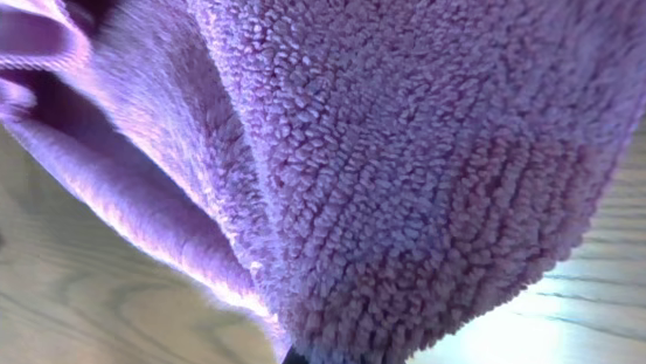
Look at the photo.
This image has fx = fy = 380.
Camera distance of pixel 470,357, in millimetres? 165 millimetres
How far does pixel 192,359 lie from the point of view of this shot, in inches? 11.4 inches
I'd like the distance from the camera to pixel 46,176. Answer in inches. 11.6 inches
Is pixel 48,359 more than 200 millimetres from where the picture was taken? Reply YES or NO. YES
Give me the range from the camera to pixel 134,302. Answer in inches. 11.8 inches
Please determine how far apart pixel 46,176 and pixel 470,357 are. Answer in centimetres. 31.6 centimetres
